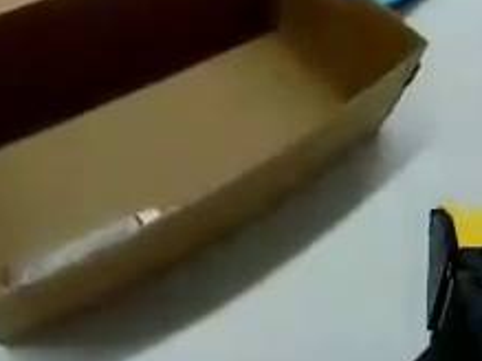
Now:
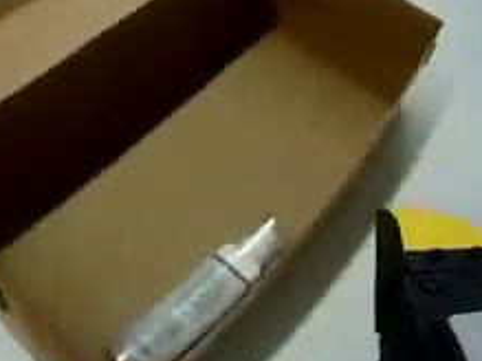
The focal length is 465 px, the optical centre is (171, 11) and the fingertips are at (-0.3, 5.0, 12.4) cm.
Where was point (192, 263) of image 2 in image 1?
[114, 217]
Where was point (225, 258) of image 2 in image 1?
[143, 219]
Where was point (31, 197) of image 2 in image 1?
out of view
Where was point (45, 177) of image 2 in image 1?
[12, 109]
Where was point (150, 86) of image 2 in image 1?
[132, 53]
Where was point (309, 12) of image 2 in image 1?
[305, 19]
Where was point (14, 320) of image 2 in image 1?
out of view
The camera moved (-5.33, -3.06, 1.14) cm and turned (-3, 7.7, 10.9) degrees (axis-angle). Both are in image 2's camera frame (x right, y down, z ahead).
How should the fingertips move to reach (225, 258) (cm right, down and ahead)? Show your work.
Match in image 1: (143, 219)
Lens distortion: large, but it mostly cancels out here
Without the rotation = (143, 219) rotated by (3, -7.7, -10.9) degrees = (119, 200)
Parallax in x = 119 − 225 = -106 px
Pixels from centre = 119 − 171 = -52 px
Depth = (focal length × move right − pixels from centre × move ahead) ÷ parallax = (465 × (-5.33) − (-52) × 1.14) ÷ (-106) = (-2478.45 − (-59.28)) ÷ (-106) = -2419.17 ÷ (-106) = 22.8 cm
Right of the camera ≈ 3.0 cm
Down from the camera ≈ 13.6 cm
Offset = (right, down, depth) − fingertips = (3.0, 13.6, 22.8) − (-0.3, 5.0, 12.4) = (3.3, 8.6, 10.4) cm
Would closing now pinch that exact spot? no
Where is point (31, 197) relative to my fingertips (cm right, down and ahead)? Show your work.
Match in image 1: out of view, so can't triangulate
Depth by eye ≈ 26.8 cm
Right of the camera ≈ -8.8 cm
Down from the camera ≈ 11.7 cm
Offset = (right, down, depth) − fingertips = (-8.8, 11.7, 26.8) − (-0.3, 5.0, 12.4) = (-8.5, 6.7, 14.4) cm
Would closing now pinch that exact spot? no
